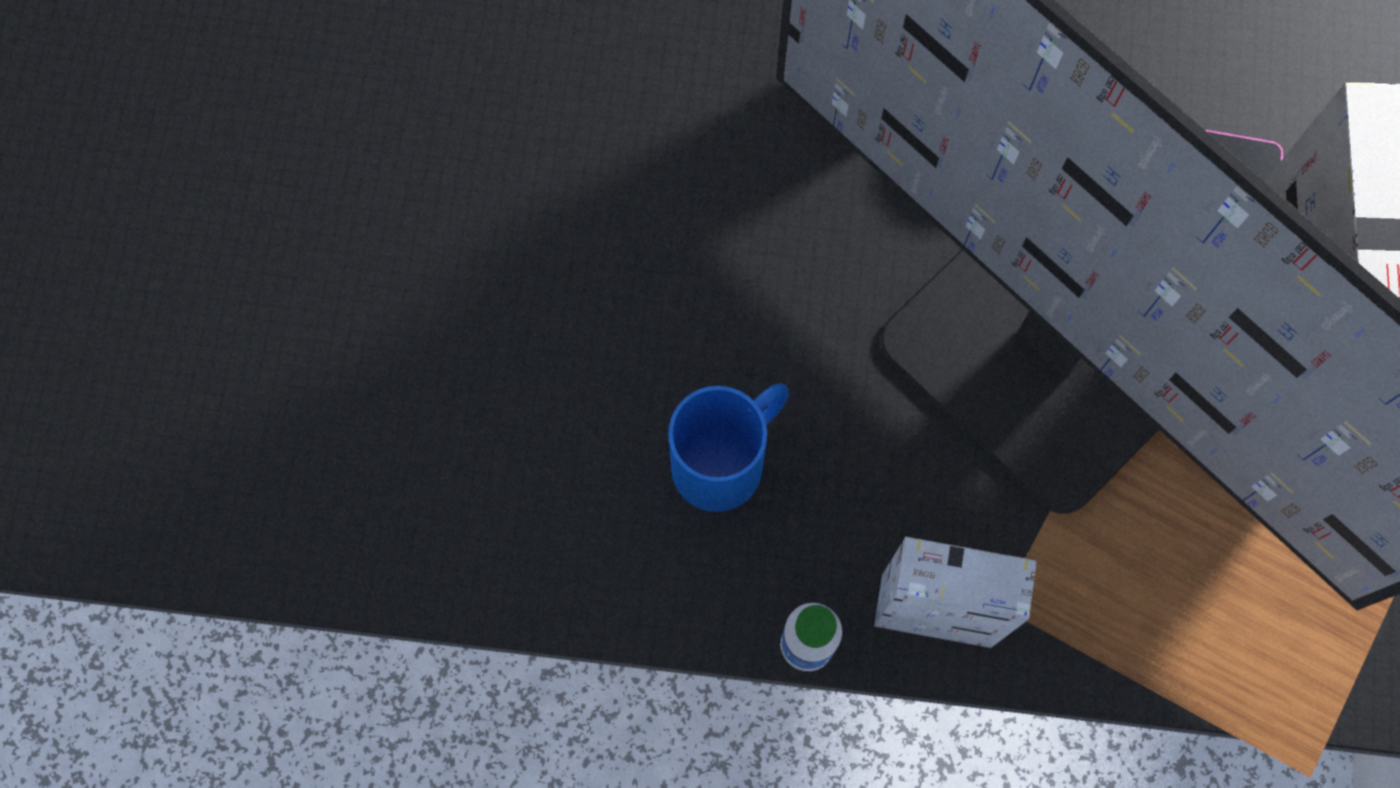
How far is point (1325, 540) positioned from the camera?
120.0 centimetres

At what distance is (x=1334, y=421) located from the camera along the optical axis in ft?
3.481

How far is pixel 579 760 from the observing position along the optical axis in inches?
83.86

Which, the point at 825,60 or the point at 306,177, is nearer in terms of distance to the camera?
the point at 825,60

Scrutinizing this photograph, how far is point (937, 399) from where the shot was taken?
4.527 ft

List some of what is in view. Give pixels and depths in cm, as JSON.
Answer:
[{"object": "monitor", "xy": [1114, 275], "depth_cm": 115.0}, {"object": "bottle", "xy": [810, 636], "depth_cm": 122.9}]

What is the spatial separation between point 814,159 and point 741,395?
0.903ft

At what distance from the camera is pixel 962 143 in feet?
3.883

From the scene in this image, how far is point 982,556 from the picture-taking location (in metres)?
1.190

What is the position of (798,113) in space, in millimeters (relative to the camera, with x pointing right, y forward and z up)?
(85, 1460, 243)

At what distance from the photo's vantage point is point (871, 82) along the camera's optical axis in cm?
122.7

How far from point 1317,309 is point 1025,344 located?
42.4 cm

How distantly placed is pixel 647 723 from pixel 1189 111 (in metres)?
1.071

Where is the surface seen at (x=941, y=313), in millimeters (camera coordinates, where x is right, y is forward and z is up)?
(200, 1400, 67)

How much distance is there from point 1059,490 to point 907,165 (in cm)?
29.3

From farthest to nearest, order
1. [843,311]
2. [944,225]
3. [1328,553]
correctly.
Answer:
[843,311] > [944,225] > [1328,553]

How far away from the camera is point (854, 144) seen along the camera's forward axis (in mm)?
1338

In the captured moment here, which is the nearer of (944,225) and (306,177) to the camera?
(944,225)
